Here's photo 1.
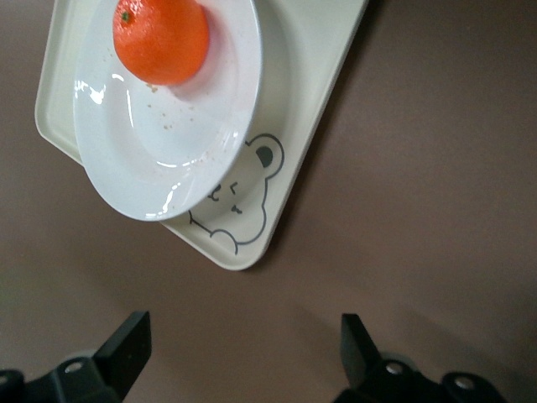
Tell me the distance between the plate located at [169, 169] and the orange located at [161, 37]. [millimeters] 110 millimeters
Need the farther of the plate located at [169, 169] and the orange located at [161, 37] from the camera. the plate
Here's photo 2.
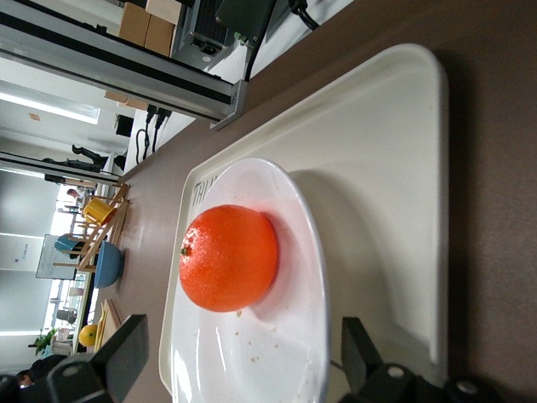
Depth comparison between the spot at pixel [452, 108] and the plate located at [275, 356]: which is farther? the plate located at [275, 356]
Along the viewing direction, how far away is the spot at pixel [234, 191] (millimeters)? 265 millimeters
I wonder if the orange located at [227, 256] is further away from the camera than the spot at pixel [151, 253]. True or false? false
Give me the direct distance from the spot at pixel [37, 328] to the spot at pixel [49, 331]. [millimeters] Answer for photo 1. 31 millimeters
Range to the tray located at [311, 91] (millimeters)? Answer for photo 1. 233 millimeters
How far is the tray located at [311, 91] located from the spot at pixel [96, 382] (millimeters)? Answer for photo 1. 207 millimeters
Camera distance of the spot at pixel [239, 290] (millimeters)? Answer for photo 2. 207 millimeters
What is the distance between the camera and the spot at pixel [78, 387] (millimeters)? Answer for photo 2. 97 millimeters
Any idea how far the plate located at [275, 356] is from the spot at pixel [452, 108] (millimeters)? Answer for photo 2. 174 millimeters
